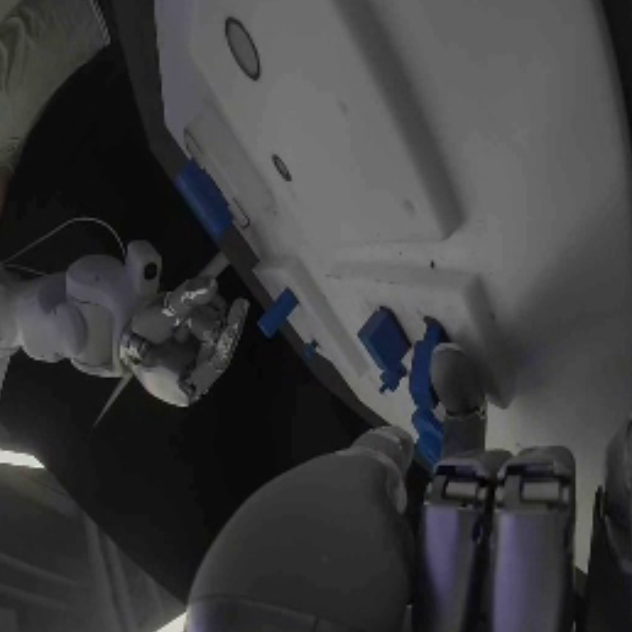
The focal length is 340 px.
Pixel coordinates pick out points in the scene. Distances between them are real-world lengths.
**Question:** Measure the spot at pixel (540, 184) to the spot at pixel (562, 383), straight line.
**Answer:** The distance is about 6.4 cm.

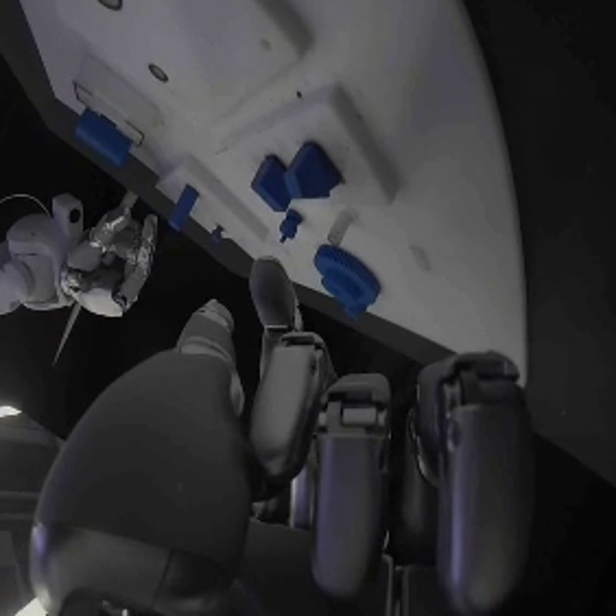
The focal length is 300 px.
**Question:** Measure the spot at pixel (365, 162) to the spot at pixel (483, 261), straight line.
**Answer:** The distance is about 7.4 cm.

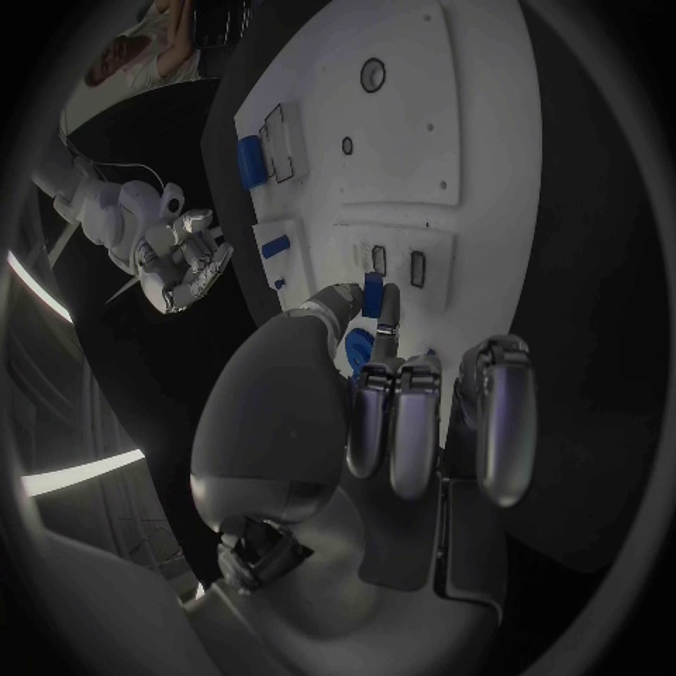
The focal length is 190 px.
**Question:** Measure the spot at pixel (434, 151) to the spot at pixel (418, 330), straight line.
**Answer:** The distance is about 11.2 cm.

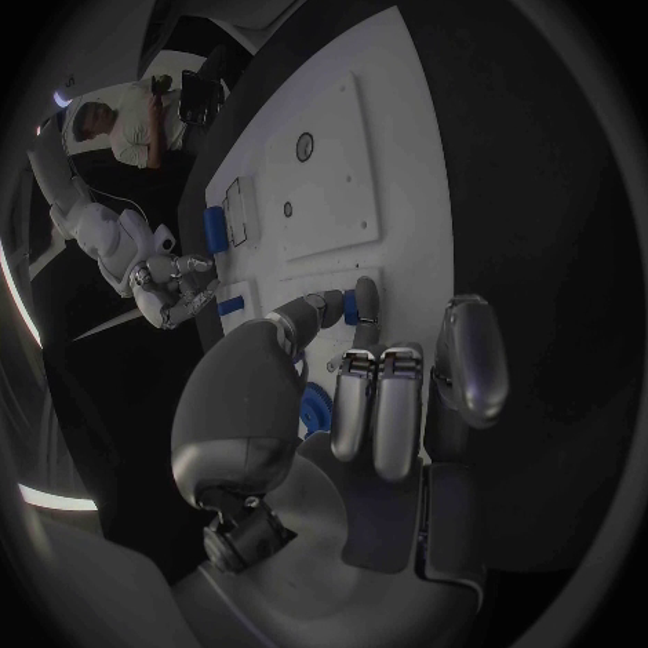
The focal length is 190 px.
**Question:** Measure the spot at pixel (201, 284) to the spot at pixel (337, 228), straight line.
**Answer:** The distance is about 45.1 cm.

